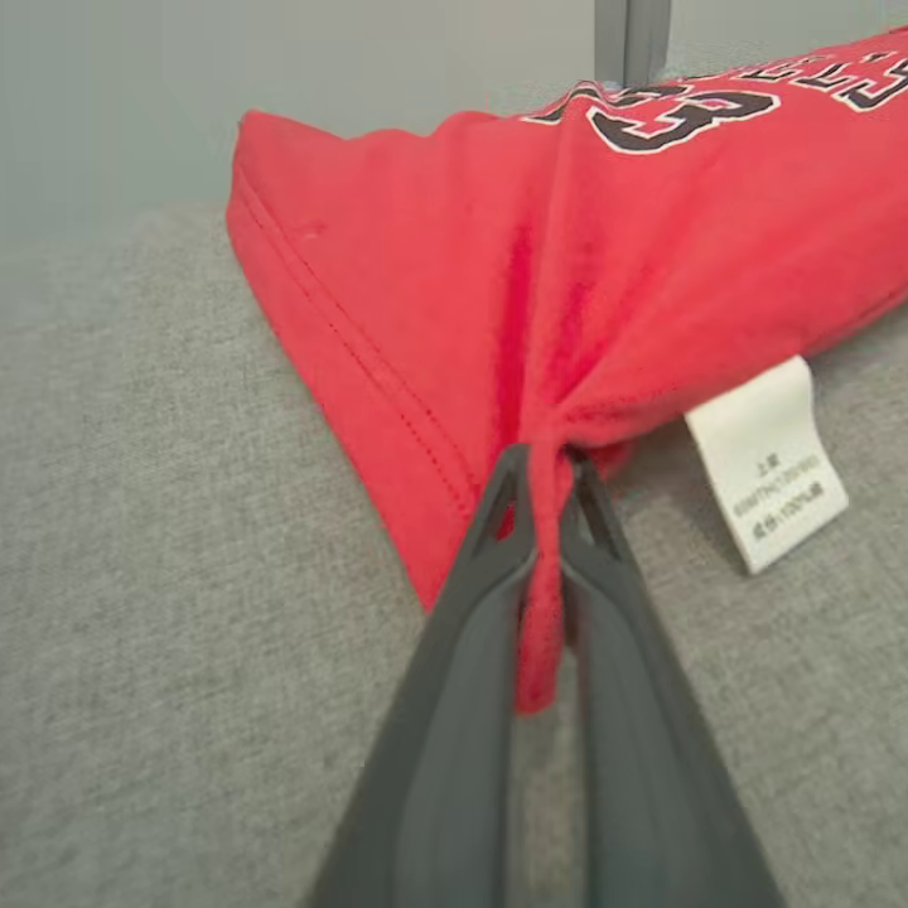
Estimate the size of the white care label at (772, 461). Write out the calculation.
Actual size ≈ 2.9 cm
Endpoints: (744, 386), (802, 541)
Size in pixels = sqrt((802 - 744)^2 + (541 - 386)^2) = 165 px
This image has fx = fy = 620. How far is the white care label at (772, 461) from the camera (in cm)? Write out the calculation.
Distance = focal length * actual size / size in pixels = 620 * 2.9 / 165 = 10.9 cm
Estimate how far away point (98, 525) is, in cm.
12.3
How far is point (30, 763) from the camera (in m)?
0.095
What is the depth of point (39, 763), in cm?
9.5
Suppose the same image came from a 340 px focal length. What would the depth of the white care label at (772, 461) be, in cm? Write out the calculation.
Distance = focal length * actual size / size in pixels = 340 * 2.9 / 165 = 6.0 cm
